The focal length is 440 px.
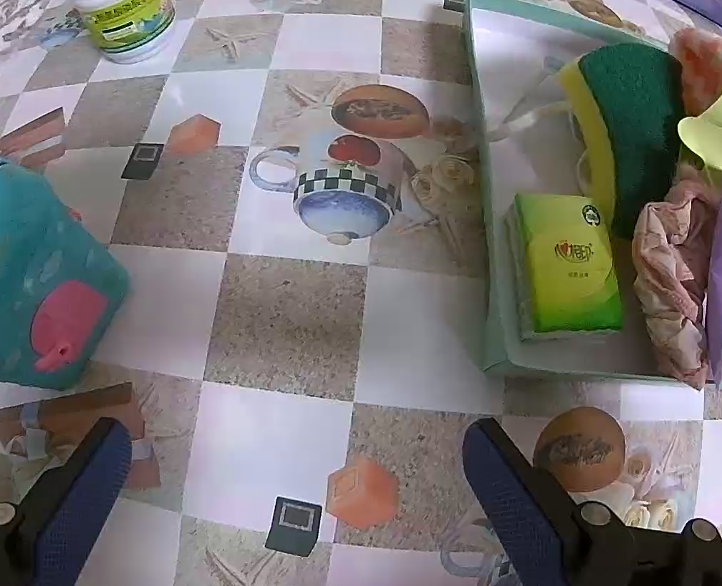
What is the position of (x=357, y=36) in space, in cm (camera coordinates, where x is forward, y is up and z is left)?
(24.7, 16.3, -0.3)

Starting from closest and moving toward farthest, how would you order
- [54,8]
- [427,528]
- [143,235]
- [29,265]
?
1. [29,265]
2. [427,528]
3. [143,235]
4. [54,8]

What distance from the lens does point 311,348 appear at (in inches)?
7.36

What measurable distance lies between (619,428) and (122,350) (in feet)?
0.793

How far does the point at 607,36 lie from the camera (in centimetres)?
23.3

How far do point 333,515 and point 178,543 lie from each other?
0.069 meters

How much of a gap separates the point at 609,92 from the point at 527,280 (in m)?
0.100

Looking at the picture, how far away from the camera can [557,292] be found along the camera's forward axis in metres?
0.172

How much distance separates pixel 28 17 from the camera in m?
0.270

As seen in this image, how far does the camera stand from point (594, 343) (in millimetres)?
190

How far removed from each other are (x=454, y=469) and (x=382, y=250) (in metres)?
0.103

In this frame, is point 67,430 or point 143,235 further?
point 143,235

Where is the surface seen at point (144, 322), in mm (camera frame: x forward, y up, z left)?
(187, -14, 101)

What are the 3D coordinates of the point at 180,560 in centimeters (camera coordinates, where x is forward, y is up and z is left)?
(15.3, -11.8, 7.5)

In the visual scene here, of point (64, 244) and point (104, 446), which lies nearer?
point (104, 446)

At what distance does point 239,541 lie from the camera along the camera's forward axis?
159mm

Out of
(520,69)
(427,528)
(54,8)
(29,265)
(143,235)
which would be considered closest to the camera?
(29,265)

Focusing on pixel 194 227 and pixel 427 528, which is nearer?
pixel 427 528

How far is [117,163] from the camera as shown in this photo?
0.213 m

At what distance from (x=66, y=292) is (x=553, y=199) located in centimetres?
21.0

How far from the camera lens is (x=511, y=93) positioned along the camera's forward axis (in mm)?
232

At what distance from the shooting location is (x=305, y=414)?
178 mm

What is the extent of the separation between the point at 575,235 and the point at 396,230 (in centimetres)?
8.4
